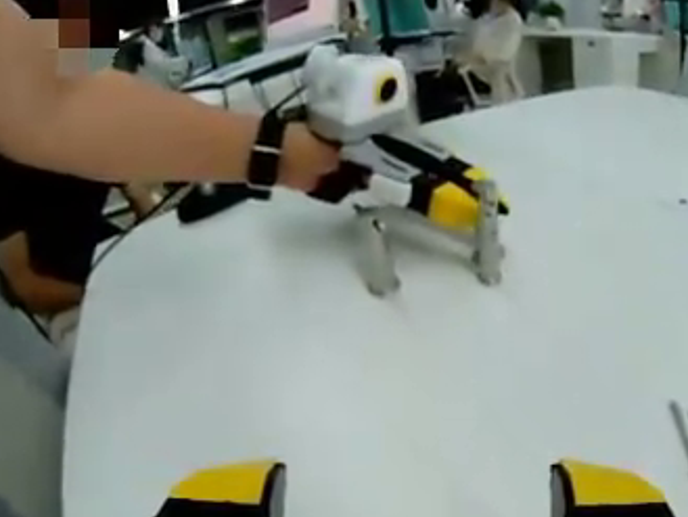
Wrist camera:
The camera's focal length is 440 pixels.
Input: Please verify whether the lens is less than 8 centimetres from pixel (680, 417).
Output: Nope.
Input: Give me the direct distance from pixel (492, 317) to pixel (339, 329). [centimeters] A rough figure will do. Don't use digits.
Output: Ten centimetres.
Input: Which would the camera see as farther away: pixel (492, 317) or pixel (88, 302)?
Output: Pixel (88, 302).
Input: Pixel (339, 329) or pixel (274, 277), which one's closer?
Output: Pixel (339, 329).
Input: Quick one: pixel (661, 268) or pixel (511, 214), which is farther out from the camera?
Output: Pixel (511, 214).
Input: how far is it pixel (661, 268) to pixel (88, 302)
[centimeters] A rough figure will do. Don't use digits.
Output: Fifty-five centimetres.
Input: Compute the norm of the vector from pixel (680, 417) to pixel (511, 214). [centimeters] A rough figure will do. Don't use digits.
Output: Twenty-seven centimetres.
